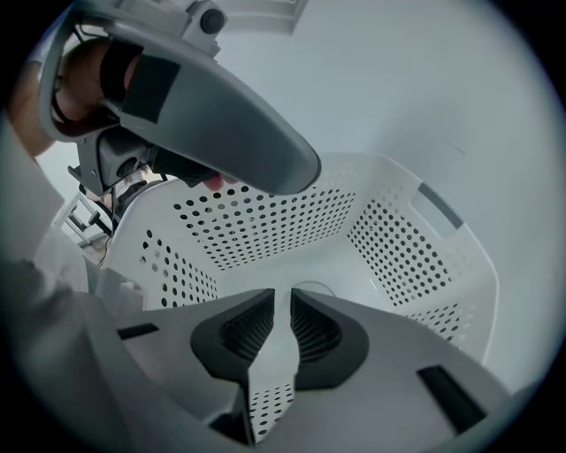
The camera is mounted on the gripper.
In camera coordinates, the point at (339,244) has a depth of 30.4 centimeters.
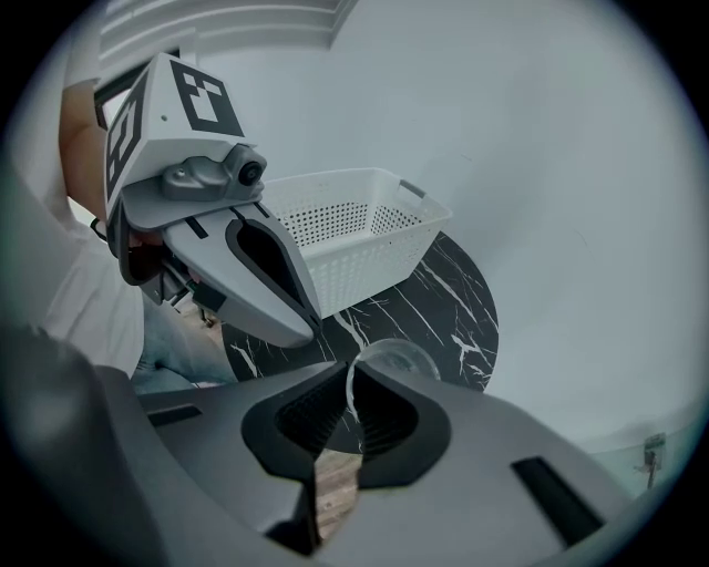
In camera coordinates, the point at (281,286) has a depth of 11.3 centimeters.
